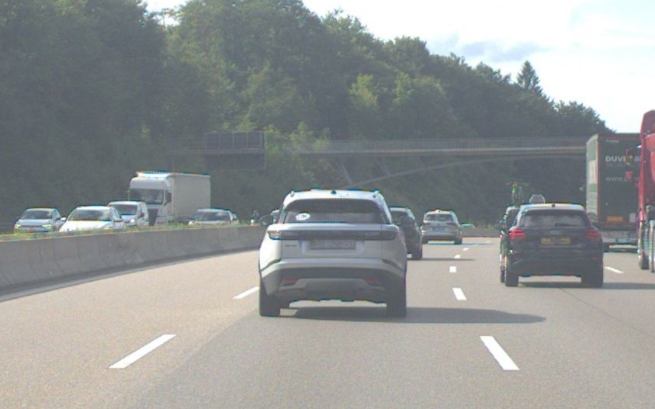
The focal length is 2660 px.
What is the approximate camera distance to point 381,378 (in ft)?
73.8

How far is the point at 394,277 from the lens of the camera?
106ft

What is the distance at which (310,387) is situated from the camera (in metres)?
21.4

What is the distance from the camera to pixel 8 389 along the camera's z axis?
69.1ft

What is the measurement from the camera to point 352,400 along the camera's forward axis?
20.0 meters

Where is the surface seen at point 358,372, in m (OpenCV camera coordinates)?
(0.27, 1.46, 23.13)

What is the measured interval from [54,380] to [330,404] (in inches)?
134

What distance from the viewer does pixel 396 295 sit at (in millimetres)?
32692

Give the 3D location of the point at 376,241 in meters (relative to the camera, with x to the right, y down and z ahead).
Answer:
(0.60, 0.45, 32.30)

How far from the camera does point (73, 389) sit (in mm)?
21127

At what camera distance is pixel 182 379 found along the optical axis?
22265 mm

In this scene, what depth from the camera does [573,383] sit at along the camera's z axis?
71.4 ft

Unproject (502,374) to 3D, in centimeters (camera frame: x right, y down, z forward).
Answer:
(152, 146, 2305)
